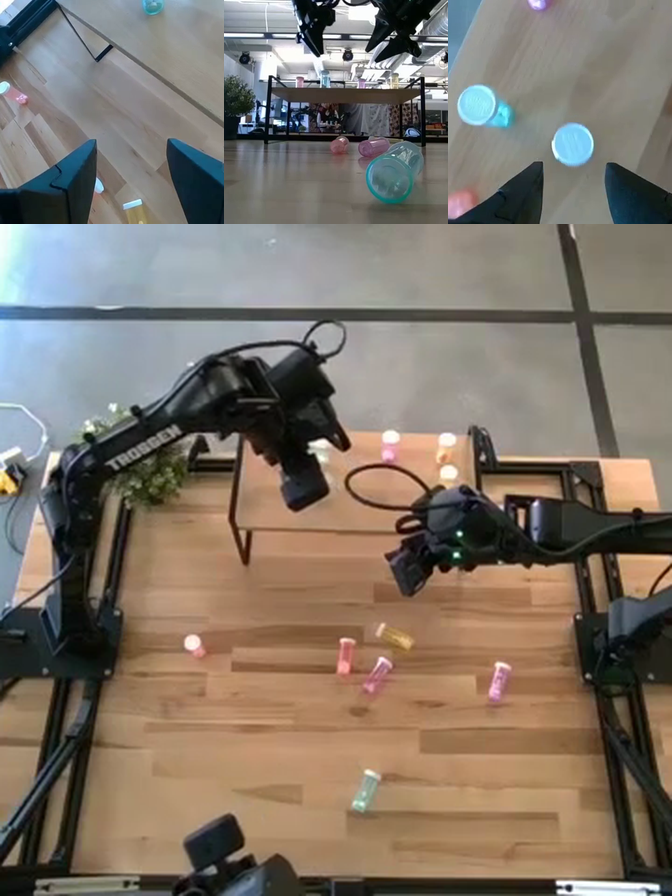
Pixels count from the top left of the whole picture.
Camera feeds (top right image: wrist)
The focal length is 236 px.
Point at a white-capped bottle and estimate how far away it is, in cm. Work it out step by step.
Location: (573, 144)
Endpoints: (572, 122), (572, 166)
Size in the image = 166 - 122 = 44 px
Real size ≈ 2.8 cm
Distance from the camera = focal length × real size / size in the image = 236 × 2.8 / 44 = 15.0 cm
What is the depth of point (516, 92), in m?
0.216
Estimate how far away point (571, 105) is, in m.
0.212
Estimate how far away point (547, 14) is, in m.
0.216
